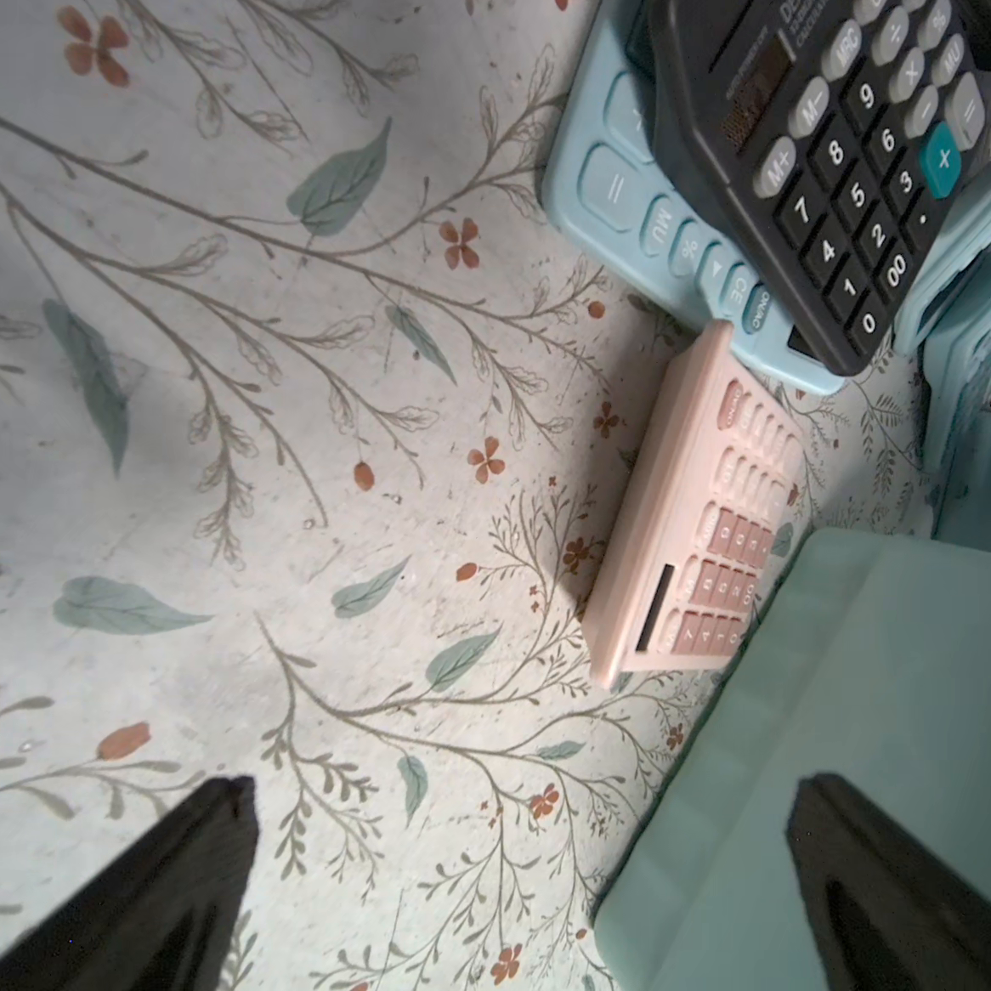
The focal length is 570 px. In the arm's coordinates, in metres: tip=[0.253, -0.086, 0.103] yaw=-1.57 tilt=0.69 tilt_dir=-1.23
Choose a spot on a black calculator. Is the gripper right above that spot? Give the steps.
Black calculator: pixel (824, 89)
Where the gripper would land: (322, 603)
Offset right in the image ~ 0.142 m
Offset up in the image ~ 0.135 m
Image right, in the arm's axes = (cos(yaw), sin(yaw)) = (cos(-1.57), sin(-1.57)) = (0.001, -1.000)
Image up, in the arm's axes = (-sin(yaw), cos(yaw)) = (1.000, 0.001)
Move = offset right * image right + offset up * image up = 0.142 * (0.001, -1.000) + 0.135 * (1.000, 0.001) = (0.135, -0.142) m
Target = tip + move = (0.253, -0.086) + (0.135, -0.142) = (0.388, -0.228) m
Length of the move = sqrt(0.135**2 + (-0.142)**2) = 0.196 m
Lined up (within 0.02 m)? 0.196 >= 0.02, so no
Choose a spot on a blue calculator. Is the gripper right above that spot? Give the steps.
Blue calculator: pixel (609, 195)
Where the gripper would land: (322, 603)
Offset right in the image ~ 0.091 m
Offset up in the image ~ 0.108 m
Image right, in the arm's axes = (cos(yaw), sin(yaw)) = (cos(-1.57), sin(-1.57)) = (0.001, -1.000)
Image up, in the arm's axes = (-sin(yaw), cos(yaw)) = (1.000, 0.001)
Move = offset right * image right + offset up * image up = 0.091 * (0.001, -1.000) + 0.108 * (1.000, 0.001) = (0.108, -0.091) m
Target = tip + move = (0.253, -0.086) + (0.108, -0.091) = (0.361, -0.177) m
Length of the move = sqrt(0.108**2 + (-0.091)**2) = 0.141 m
Lined up (within 0.02 m)? 0.141 >= 0.02, so no
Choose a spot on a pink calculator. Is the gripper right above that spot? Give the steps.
Pink calculator: pixel (677, 592)
Where the gripper would land: (322, 603)
Offset right in the image ~ 0.122 m
Offset up in the image ~ -0.020 m
Image right, in the arm's axes = (cos(yaw), sin(yaw)) = (cos(-1.57), sin(-1.57)) = (0.001, -1.000)
Image up, in the arm's axes = (-sin(yaw), cos(yaw)) = (1.000, 0.001)
Move = offset right * image right + offset up * image up = 0.122 * (0.001, -1.000) + (-0.020) * (1.000, 0.001) = (-0.020, -0.122) m
Target = tip + move = (0.253, -0.086) + (-0.020, -0.122) = (0.233, -0.208) m
Length of the move = sqrt((-0.020)**2 + (-0.122)**2) = 0.124 m
Lined up (within 0.02 m)? 0.124 >= 0.02, so no
